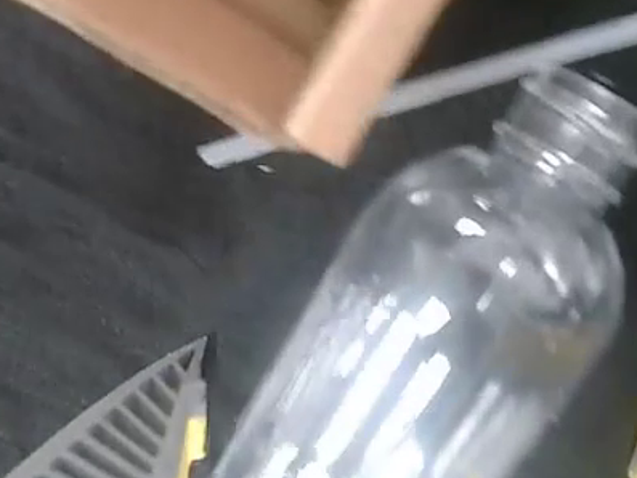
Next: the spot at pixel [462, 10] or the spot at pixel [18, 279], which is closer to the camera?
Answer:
The spot at pixel [462, 10]
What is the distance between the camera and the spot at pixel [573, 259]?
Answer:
Approx. 14.1 centimetres
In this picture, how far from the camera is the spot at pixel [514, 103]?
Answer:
Approx. 13.9 centimetres
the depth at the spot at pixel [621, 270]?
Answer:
Approx. 14.7 centimetres
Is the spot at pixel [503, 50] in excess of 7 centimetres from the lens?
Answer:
Yep
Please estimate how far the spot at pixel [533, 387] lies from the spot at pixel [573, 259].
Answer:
Approx. 2.8 centimetres
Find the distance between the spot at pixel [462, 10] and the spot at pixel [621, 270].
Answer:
Approx. 6.0 centimetres
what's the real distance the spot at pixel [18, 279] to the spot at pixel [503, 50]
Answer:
Approx. 11.4 centimetres
